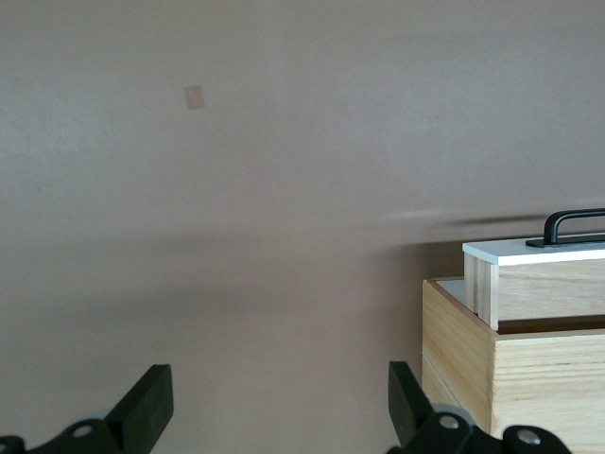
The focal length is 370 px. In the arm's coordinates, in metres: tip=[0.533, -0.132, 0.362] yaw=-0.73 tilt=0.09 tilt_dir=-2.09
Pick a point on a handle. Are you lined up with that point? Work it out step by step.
Handle: at (551, 240)
Where the gripper would land: (293, 228)
Offset right in the image ≈ 0.273 m
Offset up in the image ≈ 0.007 m (measured parallel to the ground, though from here the point appears below the landing spot)
Image right, in the arm's axes = (cos(yaw), sin(yaw)) = (cos(-0.73), sin(-0.73)) = (0.745, -0.667)
Image up, in the arm's axes = (-sin(yaw), cos(yaw)) = (0.667, 0.745)
Move = offset right × image right + offset up × image up = 0.273 × (0.745, -0.667) + 0.007 × (0.667, 0.745) = (0.208, -0.177) m
Target = tip + move = (0.533, -0.132) + (0.208, -0.177) = (0.741, -0.309) m
Distance to move = √(0.208² + (-0.177)²) = 0.273 m
Lined up (within 0.02 m)? 0.273 ≥ 0.02, so no
